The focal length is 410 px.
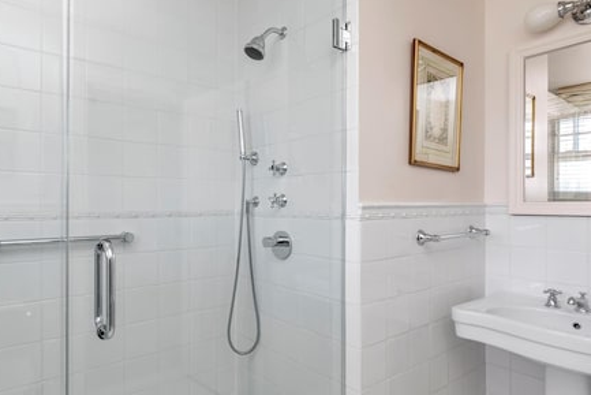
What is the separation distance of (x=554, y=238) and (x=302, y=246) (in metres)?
1.16

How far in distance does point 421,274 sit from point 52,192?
143 centimetres

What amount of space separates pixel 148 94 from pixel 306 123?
576mm

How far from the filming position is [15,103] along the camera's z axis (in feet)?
4.32

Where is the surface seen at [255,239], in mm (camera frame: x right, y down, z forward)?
(-155, 165, 1566)

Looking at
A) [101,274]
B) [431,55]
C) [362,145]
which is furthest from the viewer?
[431,55]

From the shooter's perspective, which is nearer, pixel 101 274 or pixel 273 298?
pixel 101 274

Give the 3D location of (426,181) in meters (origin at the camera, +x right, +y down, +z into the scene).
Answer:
(0.55, -0.07, 1.76)

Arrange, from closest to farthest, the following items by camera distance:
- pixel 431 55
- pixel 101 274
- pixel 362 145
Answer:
pixel 101 274, pixel 362 145, pixel 431 55

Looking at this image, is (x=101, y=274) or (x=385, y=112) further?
(x=385, y=112)

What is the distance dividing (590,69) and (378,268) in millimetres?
1250

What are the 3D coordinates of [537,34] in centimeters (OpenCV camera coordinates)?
(109, -73, 195)

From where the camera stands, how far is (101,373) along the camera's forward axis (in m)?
1.25

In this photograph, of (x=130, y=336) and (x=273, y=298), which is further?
(x=273, y=298)

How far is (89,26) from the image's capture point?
4.11ft

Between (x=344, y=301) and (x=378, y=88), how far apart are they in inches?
31.6

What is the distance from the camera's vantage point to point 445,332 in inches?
71.3

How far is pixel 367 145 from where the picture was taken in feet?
4.97

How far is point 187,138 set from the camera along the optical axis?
1454mm

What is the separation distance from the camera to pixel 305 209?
156 centimetres

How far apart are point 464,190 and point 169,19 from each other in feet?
4.78

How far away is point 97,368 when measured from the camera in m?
1.24

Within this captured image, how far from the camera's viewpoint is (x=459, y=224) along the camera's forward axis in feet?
6.28
